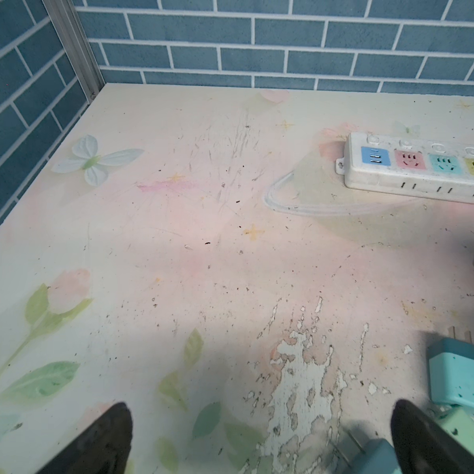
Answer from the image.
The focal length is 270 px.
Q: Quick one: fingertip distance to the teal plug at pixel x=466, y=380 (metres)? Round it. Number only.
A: 0.18
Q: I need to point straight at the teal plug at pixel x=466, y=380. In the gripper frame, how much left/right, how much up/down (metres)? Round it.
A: right 0.15, down 0.07
